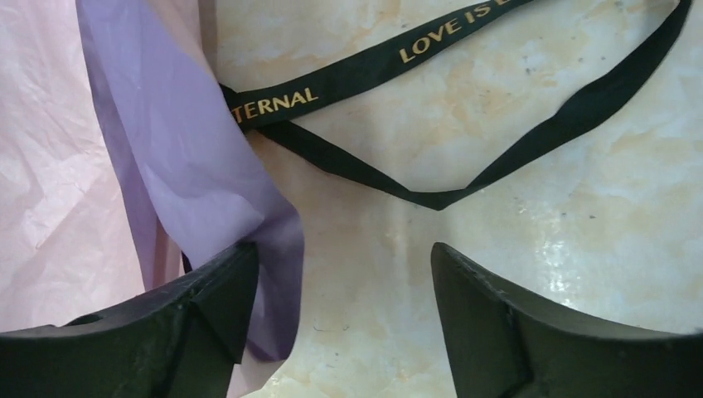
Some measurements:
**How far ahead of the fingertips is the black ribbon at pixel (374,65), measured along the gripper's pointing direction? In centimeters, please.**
About 11.3 cm

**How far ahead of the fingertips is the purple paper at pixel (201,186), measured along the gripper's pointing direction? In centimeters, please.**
About 1.1 cm

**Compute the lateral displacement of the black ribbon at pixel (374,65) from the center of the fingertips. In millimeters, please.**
Right by 17 mm

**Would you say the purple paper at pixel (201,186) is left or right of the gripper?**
Left

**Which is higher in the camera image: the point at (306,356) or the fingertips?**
The fingertips

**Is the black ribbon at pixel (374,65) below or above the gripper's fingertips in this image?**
Above

